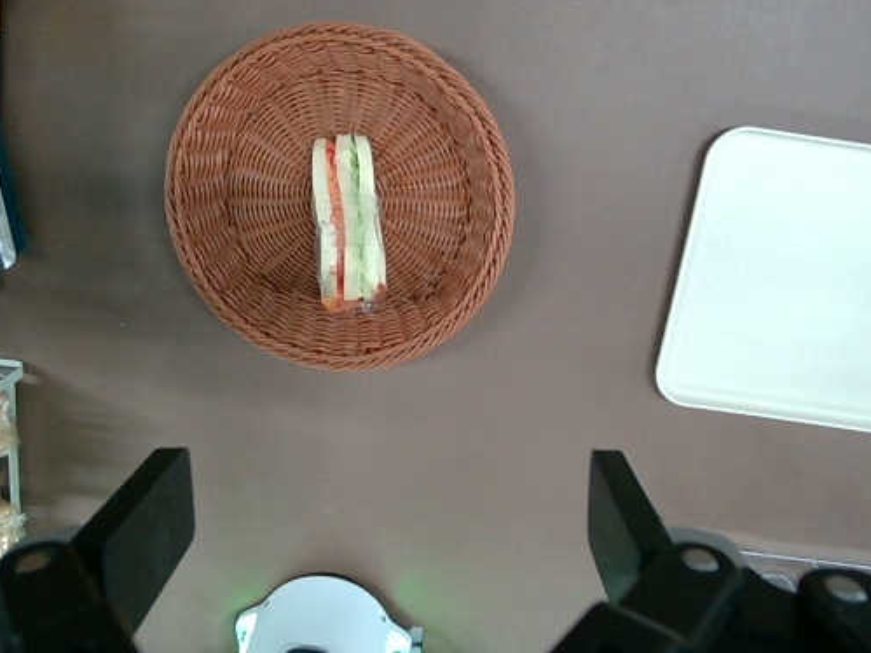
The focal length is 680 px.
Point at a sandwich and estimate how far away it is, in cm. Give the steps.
Position in the image: (348, 222)
Edges: (342, 134), (355, 307)
Span in pixels = sqrt((355 - 342)^2 + (307 - 134)^2) = 173 px
Physical span ≈ 14.9 cm
Distance from the camera = focal length * physical span / span in pixels = 680 * 14.9 / 173 = 58.6 cm
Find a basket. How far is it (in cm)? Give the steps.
Position in the image: (233, 149)
Edges: (166, 196), (514, 196)
Span in pixels = 514 - 166 = 348 px
Physical span ≈ 29.1 cm
Distance from the camera = focal length * physical span / span in pixels = 680 * 29.1 / 348 = 56.9 cm
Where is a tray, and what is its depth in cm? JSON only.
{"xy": [833, 280], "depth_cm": 61.4}
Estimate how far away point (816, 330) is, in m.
0.625
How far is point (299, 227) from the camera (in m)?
0.613
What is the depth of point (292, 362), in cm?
65.7
